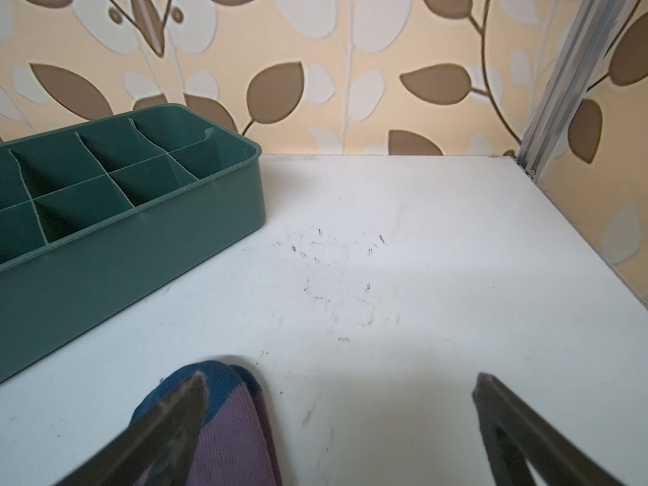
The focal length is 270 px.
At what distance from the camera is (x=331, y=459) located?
167 millimetres

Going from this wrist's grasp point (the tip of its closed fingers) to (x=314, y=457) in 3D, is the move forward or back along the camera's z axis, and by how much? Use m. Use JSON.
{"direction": "forward", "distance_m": 0.073}

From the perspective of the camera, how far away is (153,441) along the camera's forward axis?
0.073 m

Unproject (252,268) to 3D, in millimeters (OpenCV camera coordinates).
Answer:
(-72, 24, 282)

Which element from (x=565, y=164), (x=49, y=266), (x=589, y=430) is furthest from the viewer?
(x=565, y=164)

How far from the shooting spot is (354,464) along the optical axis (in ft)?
0.538

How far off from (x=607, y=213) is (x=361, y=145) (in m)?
0.348

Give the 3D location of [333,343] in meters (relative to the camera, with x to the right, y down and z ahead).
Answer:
(0.008, 0.074, 0.218)

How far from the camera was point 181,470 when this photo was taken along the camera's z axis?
85mm

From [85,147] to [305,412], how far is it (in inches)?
15.39

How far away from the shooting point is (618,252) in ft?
1.015

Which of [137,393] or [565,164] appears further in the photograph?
[565,164]

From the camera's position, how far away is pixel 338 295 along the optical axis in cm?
25.1

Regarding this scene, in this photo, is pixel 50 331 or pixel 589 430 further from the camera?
pixel 50 331

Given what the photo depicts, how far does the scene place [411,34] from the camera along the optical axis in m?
0.367

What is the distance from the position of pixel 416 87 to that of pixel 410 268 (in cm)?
28.8

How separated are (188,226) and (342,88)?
0.308 m

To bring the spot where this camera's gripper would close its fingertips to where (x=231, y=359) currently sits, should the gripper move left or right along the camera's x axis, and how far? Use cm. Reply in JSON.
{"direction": "left", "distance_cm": 7.4}

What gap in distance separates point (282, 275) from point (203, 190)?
10.2 cm

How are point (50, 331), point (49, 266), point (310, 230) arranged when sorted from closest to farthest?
1. point (49, 266)
2. point (50, 331)
3. point (310, 230)

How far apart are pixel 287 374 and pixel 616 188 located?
1.414 ft

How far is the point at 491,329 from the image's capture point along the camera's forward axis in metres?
0.218

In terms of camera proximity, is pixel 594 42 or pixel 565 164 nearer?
pixel 594 42

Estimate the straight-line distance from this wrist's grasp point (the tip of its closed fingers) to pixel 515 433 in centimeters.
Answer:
5.3

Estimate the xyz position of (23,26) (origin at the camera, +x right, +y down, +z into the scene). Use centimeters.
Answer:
(-43.3, -29.4, 41.1)

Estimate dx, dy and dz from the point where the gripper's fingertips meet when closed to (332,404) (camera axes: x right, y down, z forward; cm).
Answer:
(0.3, 5.4, 9.2)

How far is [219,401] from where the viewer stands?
0.176 metres
